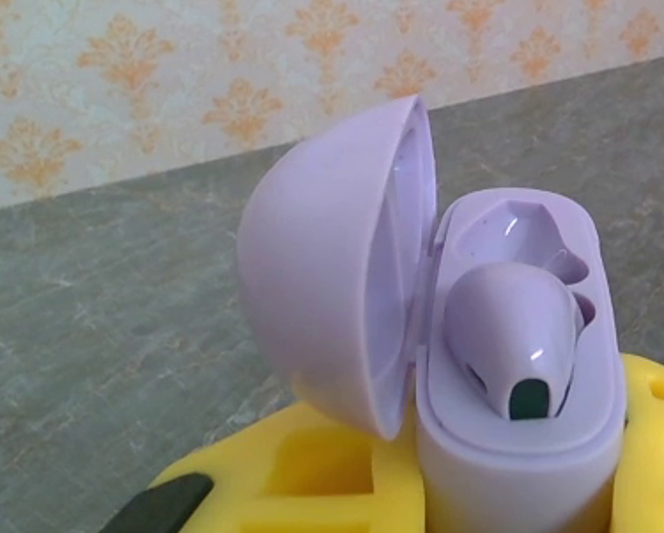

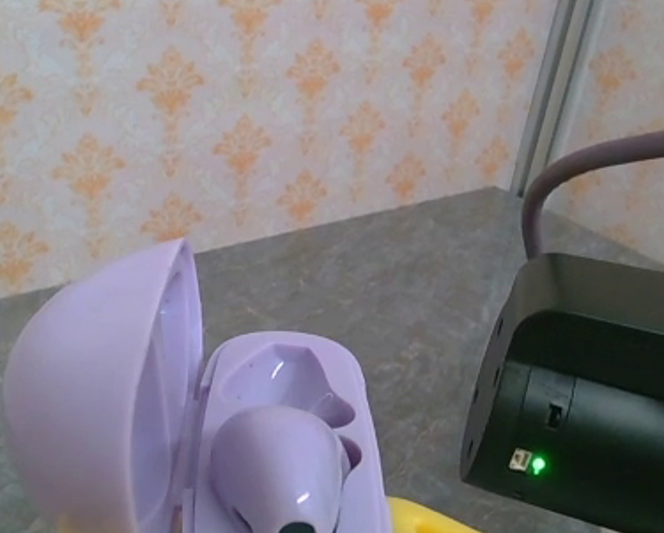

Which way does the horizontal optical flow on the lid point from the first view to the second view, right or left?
Left.

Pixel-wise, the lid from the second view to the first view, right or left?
Right.

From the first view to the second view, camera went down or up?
Up.

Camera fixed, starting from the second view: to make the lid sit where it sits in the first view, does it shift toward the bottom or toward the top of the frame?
Toward the top.

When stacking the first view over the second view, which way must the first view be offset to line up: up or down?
Down.

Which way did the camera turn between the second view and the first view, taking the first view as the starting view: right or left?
Right.

